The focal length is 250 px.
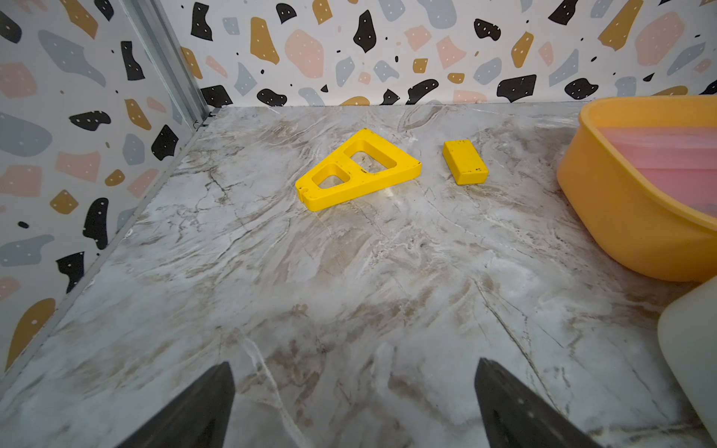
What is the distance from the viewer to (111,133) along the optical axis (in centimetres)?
30.7

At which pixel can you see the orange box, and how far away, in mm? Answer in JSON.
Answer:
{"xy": [605, 194], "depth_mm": 193}

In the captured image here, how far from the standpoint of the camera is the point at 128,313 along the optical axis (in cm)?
19.6

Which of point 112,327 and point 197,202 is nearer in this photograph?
point 112,327

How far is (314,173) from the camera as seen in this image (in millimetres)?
269

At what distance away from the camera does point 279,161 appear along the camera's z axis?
1.017 feet

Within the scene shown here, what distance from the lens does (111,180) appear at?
1.004 feet

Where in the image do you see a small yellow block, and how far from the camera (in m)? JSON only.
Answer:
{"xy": [465, 161], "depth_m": 0.270}

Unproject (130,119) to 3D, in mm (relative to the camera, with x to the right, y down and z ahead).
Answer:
(-295, -141, 332)

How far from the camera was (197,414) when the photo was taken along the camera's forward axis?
74mm

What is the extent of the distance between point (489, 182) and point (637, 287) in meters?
0.138

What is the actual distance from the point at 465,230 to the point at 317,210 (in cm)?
14.2

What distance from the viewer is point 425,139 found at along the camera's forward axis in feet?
1.067

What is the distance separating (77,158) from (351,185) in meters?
0.299

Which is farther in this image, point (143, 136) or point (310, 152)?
point (143, 136)

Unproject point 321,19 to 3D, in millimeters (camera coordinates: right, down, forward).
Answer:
(-45, -277, 348)

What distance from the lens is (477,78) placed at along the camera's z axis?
1.303 feet

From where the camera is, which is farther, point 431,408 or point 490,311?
point 490,311

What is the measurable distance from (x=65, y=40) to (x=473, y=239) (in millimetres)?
452
